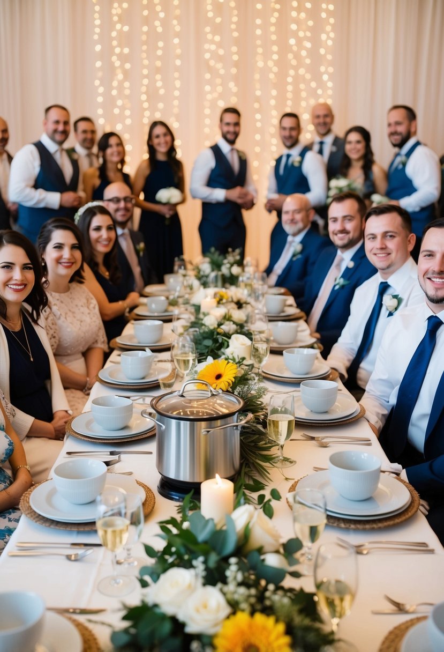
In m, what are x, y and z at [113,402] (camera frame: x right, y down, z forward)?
(-0.29, 0.20, 1.78)

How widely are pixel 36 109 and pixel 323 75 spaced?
2.83 meters

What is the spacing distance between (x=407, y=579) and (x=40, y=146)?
15.0 feet

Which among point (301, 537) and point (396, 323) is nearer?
point (301, 537)

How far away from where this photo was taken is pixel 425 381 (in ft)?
6.66

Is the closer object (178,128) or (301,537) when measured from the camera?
(301,537)

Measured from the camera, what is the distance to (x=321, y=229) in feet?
19.2

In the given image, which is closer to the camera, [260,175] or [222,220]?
[222,220]

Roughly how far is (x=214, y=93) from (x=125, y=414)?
5.83m

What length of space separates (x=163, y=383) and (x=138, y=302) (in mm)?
2033

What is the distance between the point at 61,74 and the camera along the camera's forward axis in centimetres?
646

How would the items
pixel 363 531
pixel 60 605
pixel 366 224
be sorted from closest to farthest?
pixel 60 605 < pixel 363 531 < pixel 366 224

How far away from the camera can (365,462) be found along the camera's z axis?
1.37 meters

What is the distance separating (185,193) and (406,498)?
16.2 ft

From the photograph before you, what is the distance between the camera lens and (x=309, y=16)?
667cm

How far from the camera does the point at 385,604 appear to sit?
40.8 inches

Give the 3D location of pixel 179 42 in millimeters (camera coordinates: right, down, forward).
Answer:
(-420, -2818, 6742)

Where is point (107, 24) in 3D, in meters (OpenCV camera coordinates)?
(-1.10, -2.89, 6.52)

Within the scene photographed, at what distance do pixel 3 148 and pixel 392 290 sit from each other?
3.67 meters

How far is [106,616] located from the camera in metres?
1.00

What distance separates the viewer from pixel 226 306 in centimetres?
289

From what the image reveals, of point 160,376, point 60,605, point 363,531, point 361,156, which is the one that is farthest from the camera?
point 361,156

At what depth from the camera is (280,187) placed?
601 centimetres
